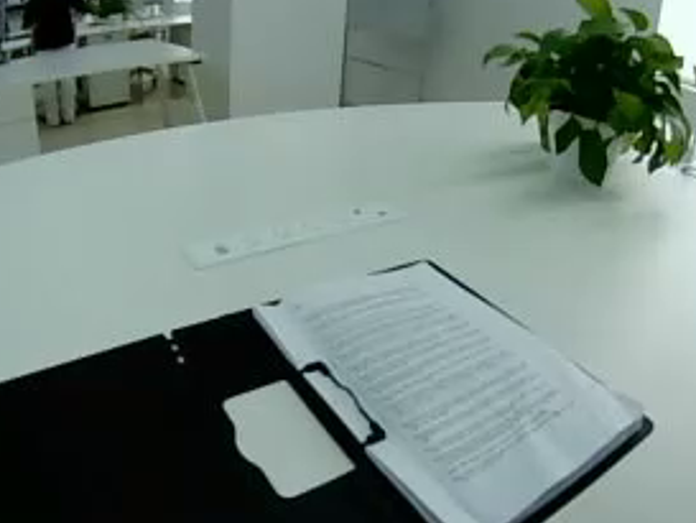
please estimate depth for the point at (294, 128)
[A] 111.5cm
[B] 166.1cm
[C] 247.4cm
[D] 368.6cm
A
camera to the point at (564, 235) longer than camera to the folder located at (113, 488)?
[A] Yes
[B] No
A
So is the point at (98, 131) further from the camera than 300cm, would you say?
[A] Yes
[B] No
A
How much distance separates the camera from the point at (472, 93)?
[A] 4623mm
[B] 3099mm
B
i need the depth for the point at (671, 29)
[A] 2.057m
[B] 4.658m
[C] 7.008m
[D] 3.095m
A
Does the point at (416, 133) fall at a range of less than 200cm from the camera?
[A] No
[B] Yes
B
